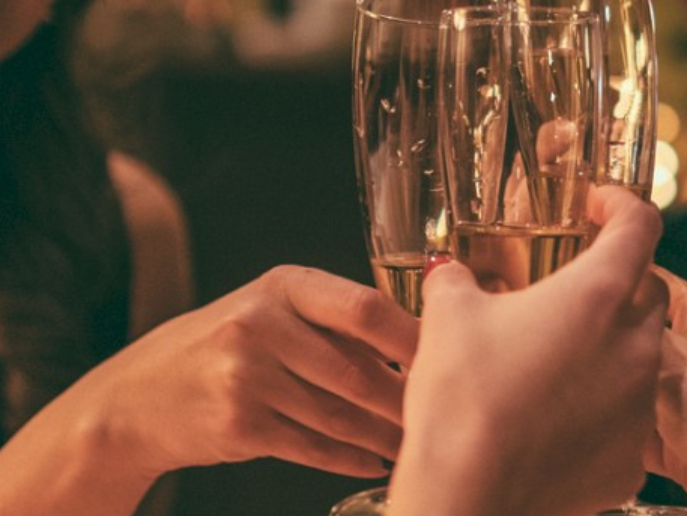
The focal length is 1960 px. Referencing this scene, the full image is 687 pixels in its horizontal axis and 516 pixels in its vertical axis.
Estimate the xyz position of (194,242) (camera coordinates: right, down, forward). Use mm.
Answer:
(-113, -11, 1553)

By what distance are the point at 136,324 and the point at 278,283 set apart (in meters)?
0.53

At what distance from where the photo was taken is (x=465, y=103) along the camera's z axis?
32.4 inches

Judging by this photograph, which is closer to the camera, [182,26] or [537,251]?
[537,251]

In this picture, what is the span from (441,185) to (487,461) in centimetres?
20

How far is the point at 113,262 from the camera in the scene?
1458 millimetres

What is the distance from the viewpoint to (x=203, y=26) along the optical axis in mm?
2640

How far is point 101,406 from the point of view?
107cm

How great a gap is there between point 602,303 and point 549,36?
17cm

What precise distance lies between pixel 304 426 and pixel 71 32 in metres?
0.57

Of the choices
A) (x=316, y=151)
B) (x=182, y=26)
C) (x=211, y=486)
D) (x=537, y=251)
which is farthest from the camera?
(x=182, y=26)

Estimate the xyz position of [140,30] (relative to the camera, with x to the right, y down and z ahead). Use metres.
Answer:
(-0.19, -0.21, 1.90)

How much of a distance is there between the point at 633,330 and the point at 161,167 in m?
1.01

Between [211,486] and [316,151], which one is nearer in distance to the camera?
[211,486]

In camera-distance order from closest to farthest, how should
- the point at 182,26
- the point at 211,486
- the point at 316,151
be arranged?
the point at 211,486
the point at 316,151
the point at 182,26

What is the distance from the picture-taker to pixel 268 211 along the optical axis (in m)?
1.73

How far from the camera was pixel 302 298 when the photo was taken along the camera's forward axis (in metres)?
0.91

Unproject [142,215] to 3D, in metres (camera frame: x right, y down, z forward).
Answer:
(-0.15, -0.03, 1.49)

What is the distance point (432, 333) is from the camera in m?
0.68

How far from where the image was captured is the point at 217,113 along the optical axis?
1.98m

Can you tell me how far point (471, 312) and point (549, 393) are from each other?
0.04 m

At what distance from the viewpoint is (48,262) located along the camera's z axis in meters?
1.40
